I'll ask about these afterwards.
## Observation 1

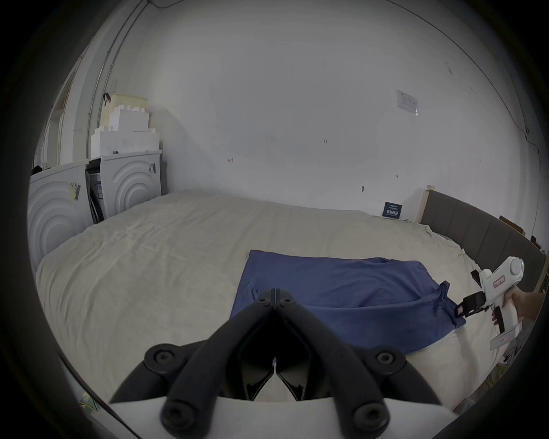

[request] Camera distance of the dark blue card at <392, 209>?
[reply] It's 106.4 cm away.
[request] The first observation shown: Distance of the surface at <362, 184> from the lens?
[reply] 104.3 cm.
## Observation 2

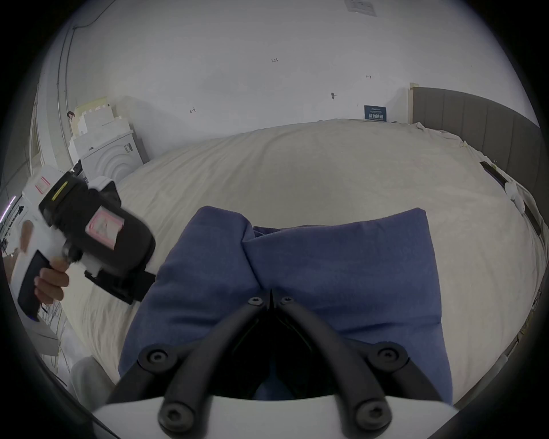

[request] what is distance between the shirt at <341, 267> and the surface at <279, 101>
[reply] ~110.5 cm
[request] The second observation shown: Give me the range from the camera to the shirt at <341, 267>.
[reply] It's roughly 10.2 cm from the lens.
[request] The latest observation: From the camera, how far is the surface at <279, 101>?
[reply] Close to 86.7 cm.
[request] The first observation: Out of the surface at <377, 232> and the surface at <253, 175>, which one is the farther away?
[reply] Looks like the surface at <253, 175>.
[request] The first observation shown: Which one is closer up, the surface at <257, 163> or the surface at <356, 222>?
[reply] The surface at <356, 222>, I think.
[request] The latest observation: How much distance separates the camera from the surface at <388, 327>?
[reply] Close to 8.1 cm.
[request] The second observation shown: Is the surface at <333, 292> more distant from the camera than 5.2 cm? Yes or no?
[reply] Yes.
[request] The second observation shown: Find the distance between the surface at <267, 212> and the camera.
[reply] It's about 20.8 cm away.
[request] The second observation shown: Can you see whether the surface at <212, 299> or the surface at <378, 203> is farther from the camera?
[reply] The surface at <378, 203> is further away.
